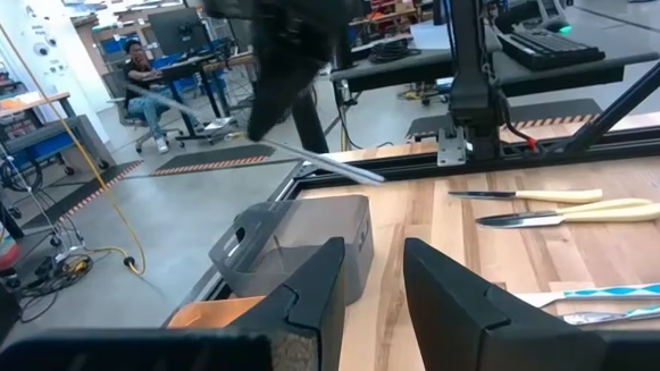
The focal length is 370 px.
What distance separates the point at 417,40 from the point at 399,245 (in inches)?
31.54

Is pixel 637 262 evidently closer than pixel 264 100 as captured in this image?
No

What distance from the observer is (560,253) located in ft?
1.416

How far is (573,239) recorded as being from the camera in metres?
0.446

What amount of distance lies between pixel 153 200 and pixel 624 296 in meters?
3.882

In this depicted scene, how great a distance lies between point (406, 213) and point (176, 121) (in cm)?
597.5

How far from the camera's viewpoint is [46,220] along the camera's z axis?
3.588 meters

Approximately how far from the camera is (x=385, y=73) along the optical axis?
1046 millimetres

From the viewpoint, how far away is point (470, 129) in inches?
25.64

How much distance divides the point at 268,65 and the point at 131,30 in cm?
603.3

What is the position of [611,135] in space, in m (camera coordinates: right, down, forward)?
(0.486, -0.086, 0.614)

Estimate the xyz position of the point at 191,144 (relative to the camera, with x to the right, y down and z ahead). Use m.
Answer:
(-1.955, -0.577, 5.261)

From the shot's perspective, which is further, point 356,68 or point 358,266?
point 356,68

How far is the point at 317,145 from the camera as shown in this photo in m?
2.212

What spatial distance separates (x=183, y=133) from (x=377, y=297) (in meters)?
5.582

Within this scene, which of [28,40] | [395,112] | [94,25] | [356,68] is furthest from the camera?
[94,25]

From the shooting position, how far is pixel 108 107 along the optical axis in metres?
5.446

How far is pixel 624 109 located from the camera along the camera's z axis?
0.543 metres

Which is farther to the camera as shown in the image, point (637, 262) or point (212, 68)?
point (212, 68)

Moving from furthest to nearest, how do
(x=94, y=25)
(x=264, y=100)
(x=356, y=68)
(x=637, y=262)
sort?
(x=94, y=25)
(x=356, y=68)
(x=637, y=262)
(x=264, y=100)

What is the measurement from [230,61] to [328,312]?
501.2 centimetres

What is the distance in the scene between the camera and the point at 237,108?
5.491 metres

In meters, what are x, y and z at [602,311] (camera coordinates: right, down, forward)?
(0.267, 0.124, 0.347)
